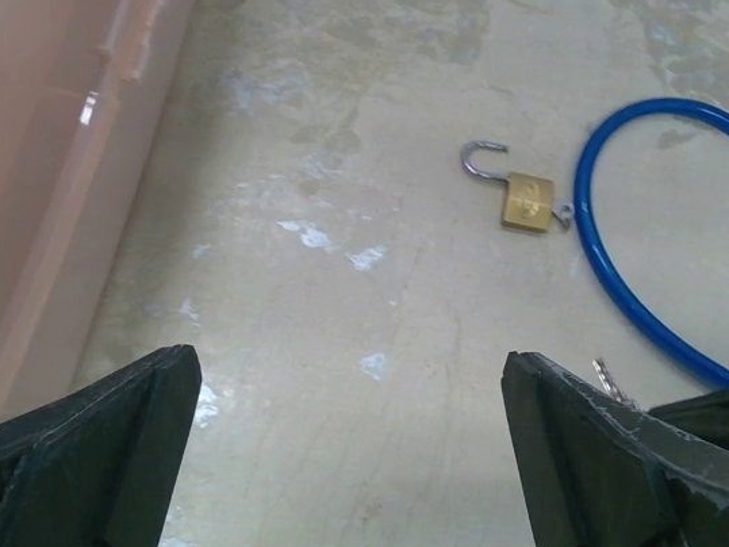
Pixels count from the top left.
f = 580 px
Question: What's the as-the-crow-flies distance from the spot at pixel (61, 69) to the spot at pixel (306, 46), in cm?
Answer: roughly 20.6 centimetres

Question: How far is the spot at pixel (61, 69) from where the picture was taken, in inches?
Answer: I'd estimate 9.9 inches.

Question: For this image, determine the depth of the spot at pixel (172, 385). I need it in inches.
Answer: 5.1 inches.

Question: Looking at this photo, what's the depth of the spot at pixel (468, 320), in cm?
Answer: Somewhere near 37.8 centimetres.

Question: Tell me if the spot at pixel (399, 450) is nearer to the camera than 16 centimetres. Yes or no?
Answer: No

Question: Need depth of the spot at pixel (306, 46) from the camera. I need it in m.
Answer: The spot at pixel (306, 46) sits about 0.420 metres away.

